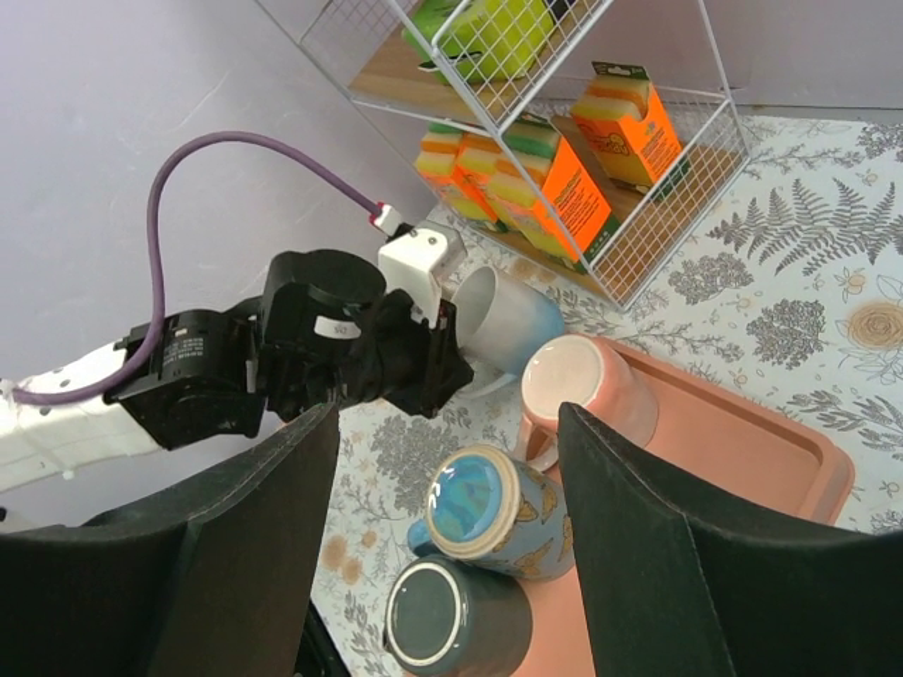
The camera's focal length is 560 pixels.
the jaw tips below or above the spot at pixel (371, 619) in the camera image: above
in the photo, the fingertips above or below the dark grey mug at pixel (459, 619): above
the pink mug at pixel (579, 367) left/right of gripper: right
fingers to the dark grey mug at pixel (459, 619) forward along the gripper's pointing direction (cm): 2.1
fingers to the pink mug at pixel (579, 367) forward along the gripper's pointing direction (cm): 17.9
